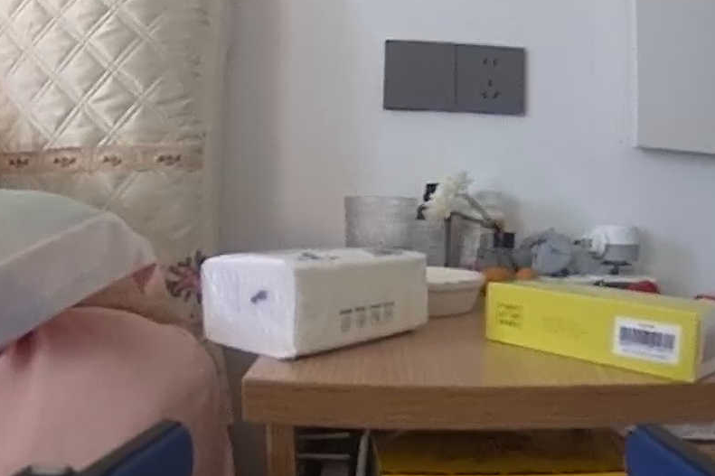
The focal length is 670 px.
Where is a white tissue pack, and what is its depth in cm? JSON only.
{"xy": [288, 303], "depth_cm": 38.3}
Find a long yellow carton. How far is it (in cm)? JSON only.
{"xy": [660, 337], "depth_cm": 36.8}
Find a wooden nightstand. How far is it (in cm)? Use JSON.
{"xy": [434, 378], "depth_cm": 36.8}
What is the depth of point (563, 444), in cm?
42.3
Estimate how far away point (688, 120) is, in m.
0.796
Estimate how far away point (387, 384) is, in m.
0.350
